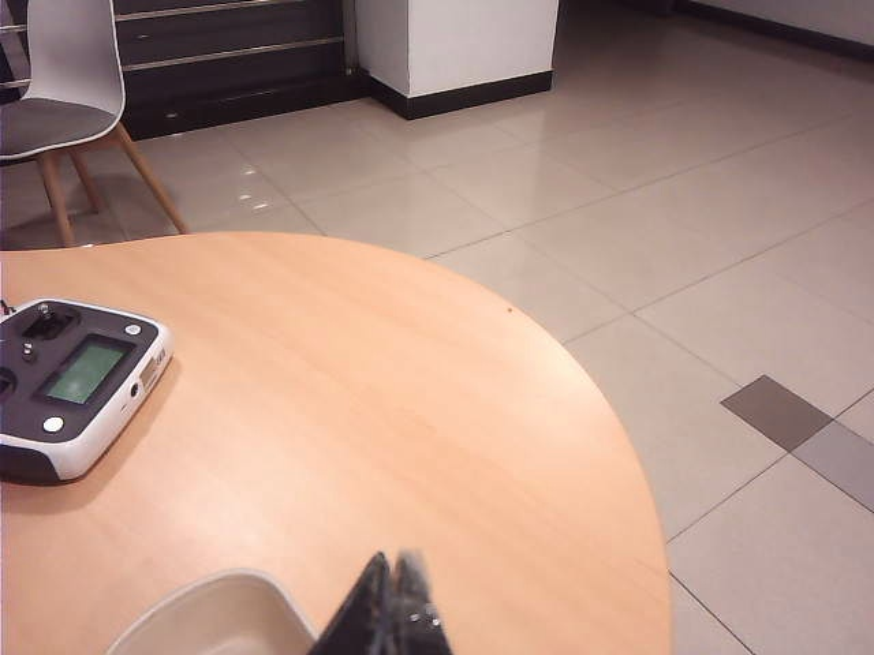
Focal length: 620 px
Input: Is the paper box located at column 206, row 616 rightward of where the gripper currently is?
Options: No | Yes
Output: No
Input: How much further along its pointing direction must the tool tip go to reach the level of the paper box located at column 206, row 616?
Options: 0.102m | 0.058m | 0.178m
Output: 0.178m
